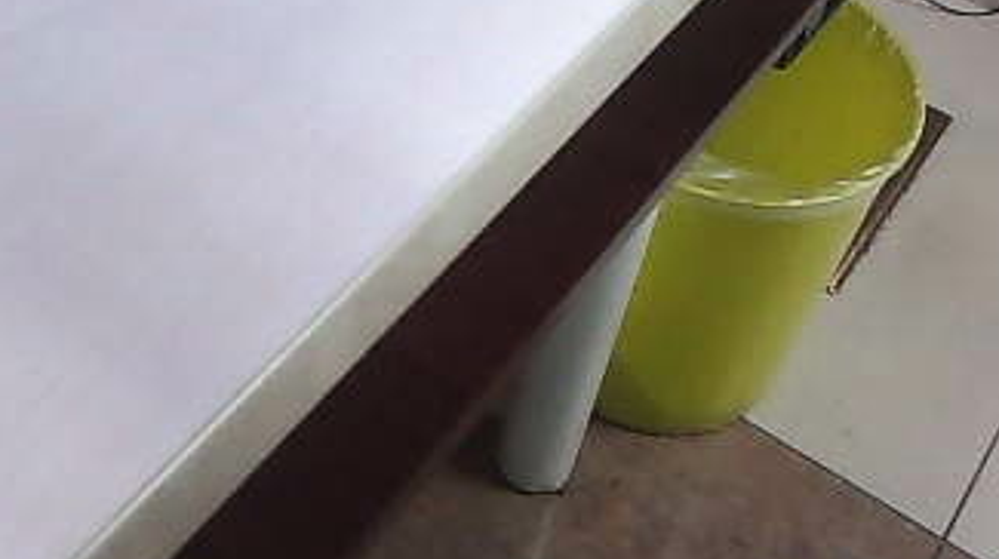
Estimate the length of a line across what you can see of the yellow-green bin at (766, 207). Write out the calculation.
Physical size ≈ 34.4 cm
Edges: (634, 427), (880, 23)
Apparent size = √((880 - 634)² + (427 - 23)²) = 473 px
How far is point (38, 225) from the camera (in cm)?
23.0
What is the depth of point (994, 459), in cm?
107.2
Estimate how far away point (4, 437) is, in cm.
20.3
